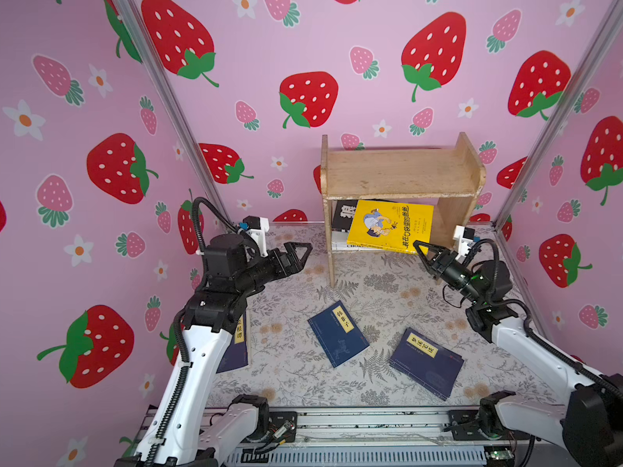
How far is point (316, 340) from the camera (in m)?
0.910
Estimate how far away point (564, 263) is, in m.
0.897
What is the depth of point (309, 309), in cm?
98.6
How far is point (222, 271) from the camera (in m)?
0.492
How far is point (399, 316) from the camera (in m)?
0.966
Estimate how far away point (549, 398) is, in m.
0.801
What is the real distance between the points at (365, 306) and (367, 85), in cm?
70.7
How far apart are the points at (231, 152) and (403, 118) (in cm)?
61.0
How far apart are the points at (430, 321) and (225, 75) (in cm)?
99.0
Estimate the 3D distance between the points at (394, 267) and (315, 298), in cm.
32.7
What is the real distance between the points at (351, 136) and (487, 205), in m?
0.662
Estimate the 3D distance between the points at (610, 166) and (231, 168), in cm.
117.1
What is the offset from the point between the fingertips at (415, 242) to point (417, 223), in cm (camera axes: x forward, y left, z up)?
1.7, -1.1, 5.0
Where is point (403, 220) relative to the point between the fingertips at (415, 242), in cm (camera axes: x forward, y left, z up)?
3.0, 2.3, 5.9
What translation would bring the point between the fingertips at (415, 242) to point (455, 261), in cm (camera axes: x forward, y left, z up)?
-5.2, -8.4, -4.7
